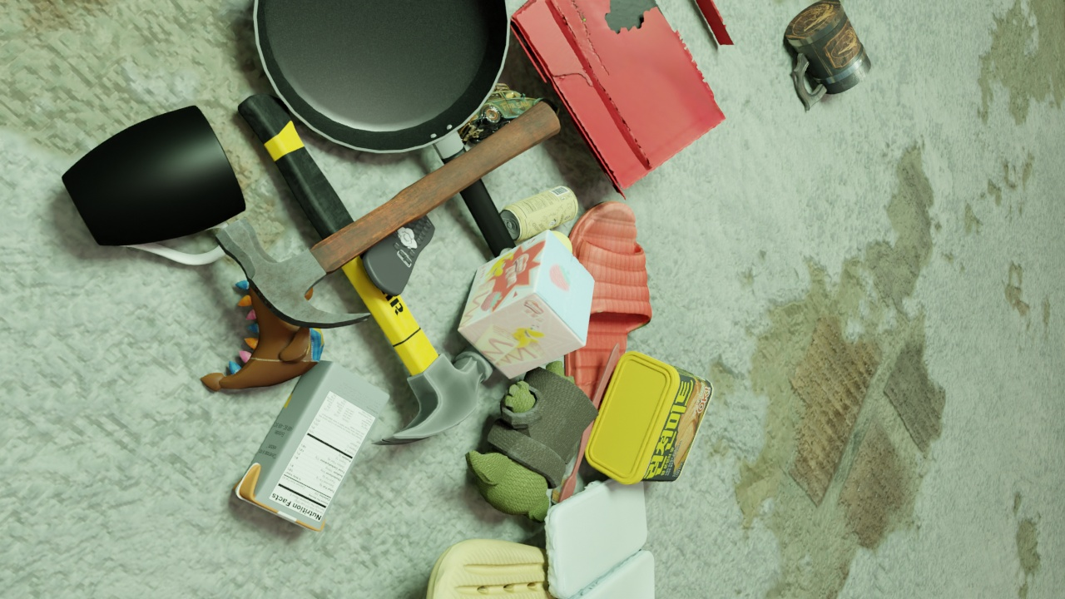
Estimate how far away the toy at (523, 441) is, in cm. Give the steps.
Opposite edges: (563, 366), (490, 504)
Real size ~ 15.3 cm
Size in the image = sqrt((563 - 490)**2 + (504 - 366)**2) = 156 px
Focal length ~ 760 px
Depth = focal length * real size / size in the image = 760 * 15.3 / 156 = 74.5 cm
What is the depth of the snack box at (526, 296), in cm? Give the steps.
Opposite edges: (467, 341), (591, 275)
Real size ~ 13.2 cm
Size in the image = sqrt((591 - 467)**2 + (341 - 275)**2) = 140 px
Depth = focal length * real size / size in the image = 760 * 13.2 / 140 = 71.7 cm
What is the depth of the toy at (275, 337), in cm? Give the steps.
Opposite edges: (259, 293), (210, 390)
Real size ~ 8.8 cm
Size in the image = sqrt((259 - 210)**2 + (390 - 293)**2) = 109 px
Depth = focal length * real size / size in the image = 760 * 8.8 / 109 = 61.4 cm
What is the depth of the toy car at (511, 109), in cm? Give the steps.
Opposite edges: (461, 138), (552, 101)
Real size ~ 9.7 cm
Size in the image = sqrt((552 - 461)**2 + (138 - 101)**2) = 98 px
Depth = focal length * real size / size in the image = 760 * 9.7 / 98 = 75.2 cm
